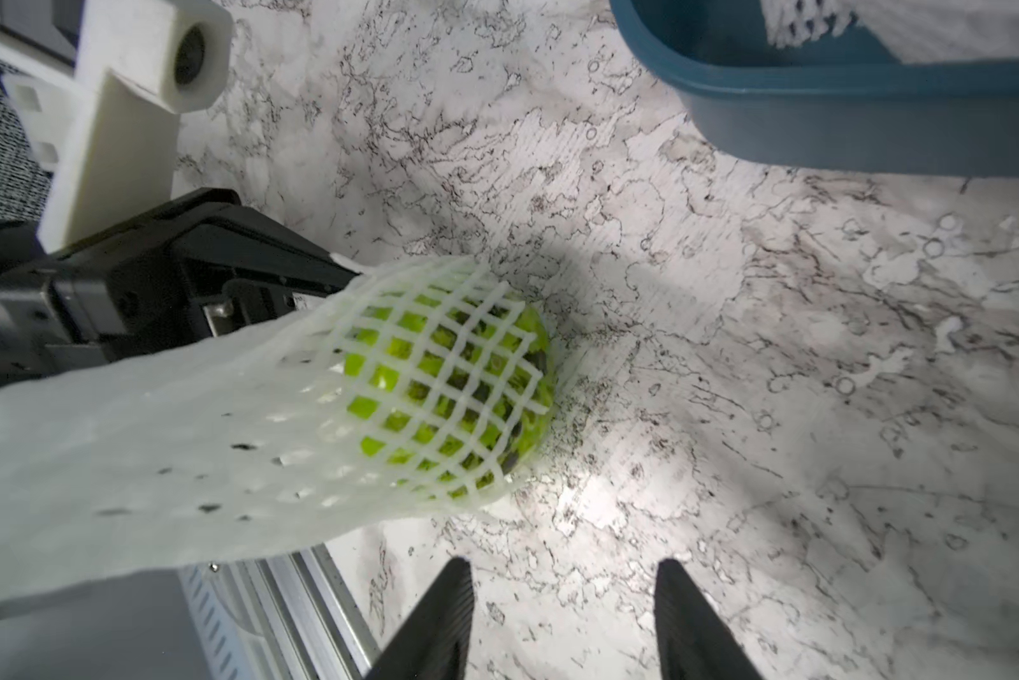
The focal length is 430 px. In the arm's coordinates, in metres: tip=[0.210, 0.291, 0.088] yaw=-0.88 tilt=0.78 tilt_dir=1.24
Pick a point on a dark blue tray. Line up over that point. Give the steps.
Dark blue tray: at (824, 104)
Spot straight below the gripper: (662, 522)
Gap right in the image ~ 0.060 m
Gap up in the image ~ 0.105 m
Image right, in the arm's axes = (cos(yaw), sin(yaw)) = (cos(-0.88), sin(-0.88)) = (0.637, -0.771)
Image up, in the arm's axes = (-sin(yaw), cos(yaw)) = (0.771, 0.637)
Move = gap right * image right + gap up * image up = 0.060 * (0.637, -0.771) + 0.105 * (0.771, 0.637) = (0.119, 0.021) m
Target = tip + move = (0.210, 0.291) + (0.119, 0.021) = (0.329, 0.312) m
Distance to move = sqrt(0.119**2 + 0.021**2) = 0.121 m
Lined up to begin with (within 0.02 m)? 0.121 >= 0.02, so no
